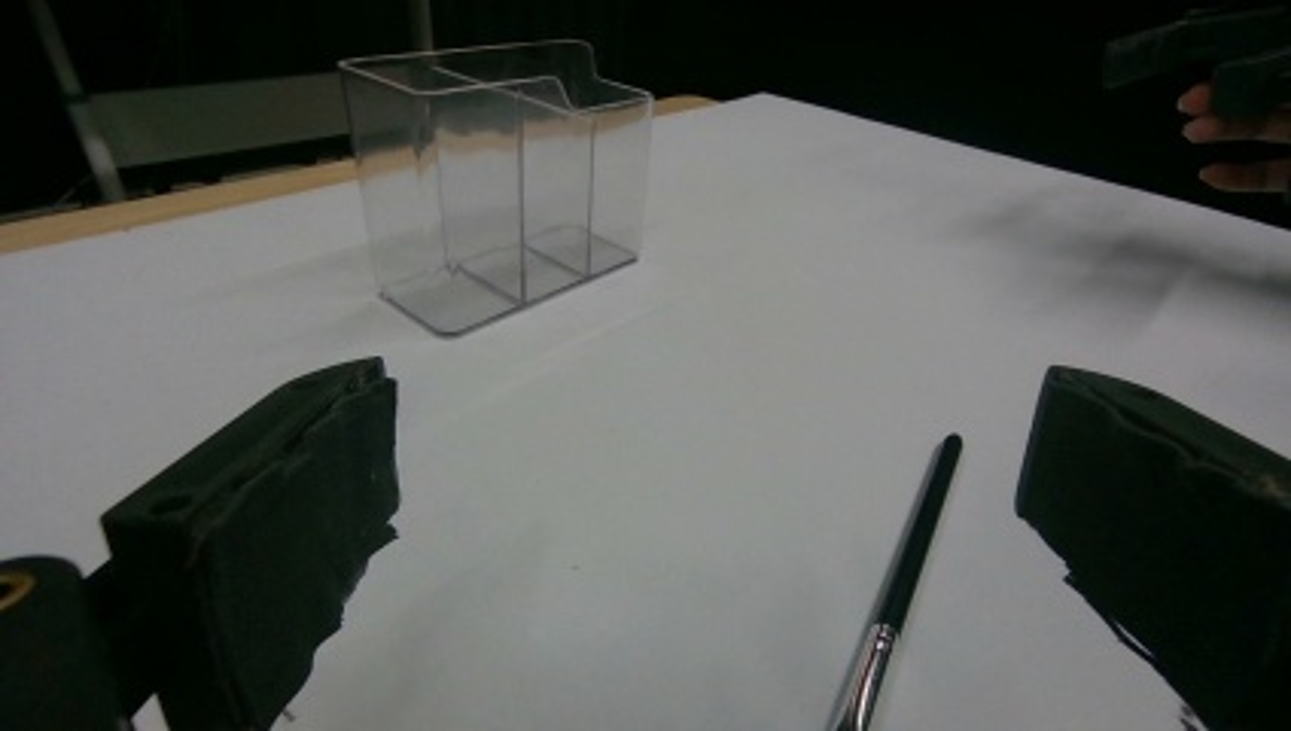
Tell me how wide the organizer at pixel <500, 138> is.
Maybe 13.1 cm.
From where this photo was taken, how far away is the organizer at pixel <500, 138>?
25.8 cm or so.
